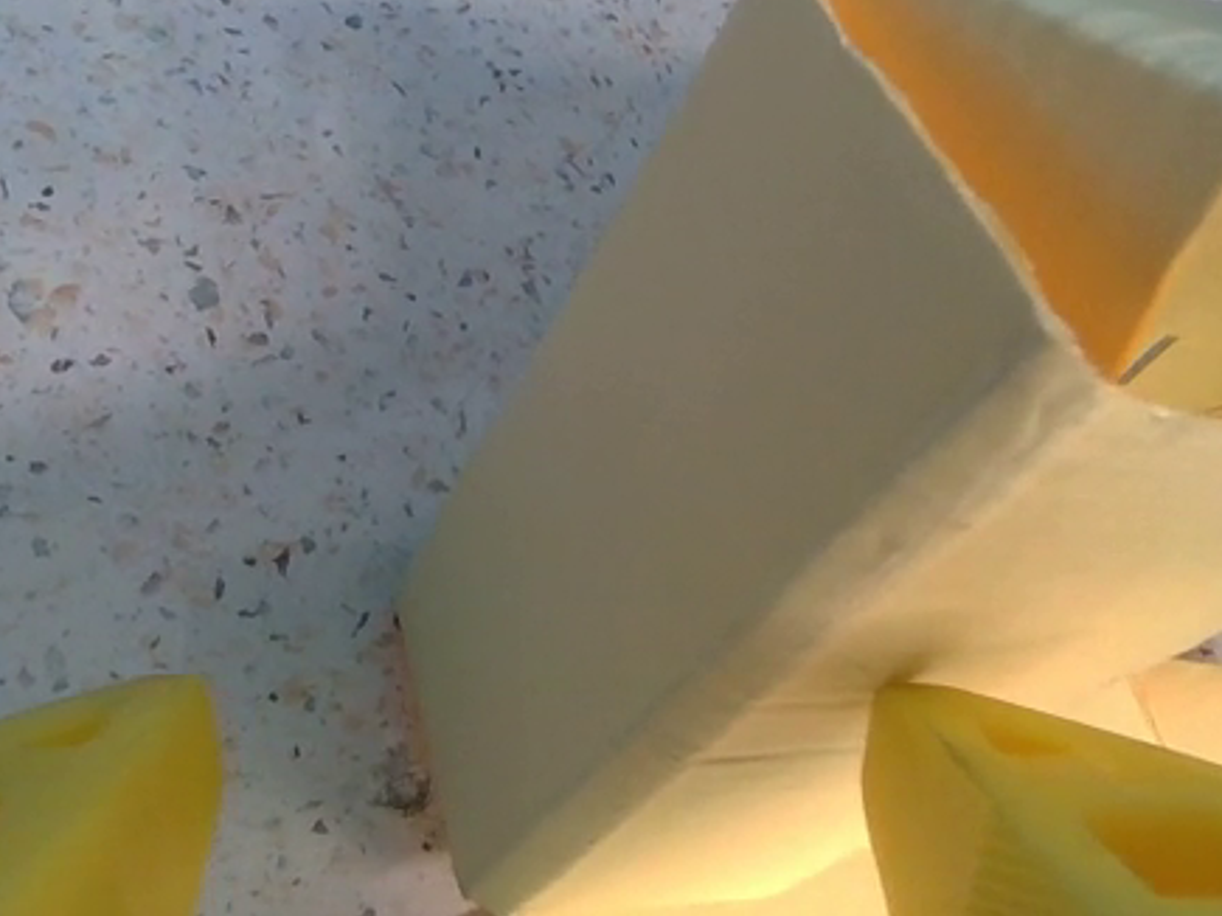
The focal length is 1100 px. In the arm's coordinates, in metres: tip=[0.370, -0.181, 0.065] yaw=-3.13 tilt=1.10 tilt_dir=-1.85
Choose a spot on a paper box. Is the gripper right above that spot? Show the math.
Paper box: at (751, 422)
Going straight down, the gripper lands at: (333, 815)
Gap right in the picture ≈ 0.003 m
Gap up in the picture ≈ 0.018 m
Picture right, in the arm's axes = (cos(yaw), sin(yaw)) = (cos(-3.13), sin(-3.13)) = (-1.000, -0.012)
Picture up, in the arm's axes = (-sin(yaw), cos(yaw)) = (0.012, -1.000)
Move = gap right × picture right + gap up × picture up = 0.003 × (-1.000, -0.012) + 0.018 × (0.012, -1.000) = (-0.003, -0.018) m
New position = tip + move = (0.370, -0.181) + (-0.003, -0.018) = (0.367, -0.199) m
Distance to move = √((-0.003)² + (-0.018)²) = 0.018 m
Lined up (within 0.02 m)? 0.018 < 0.02, so yes
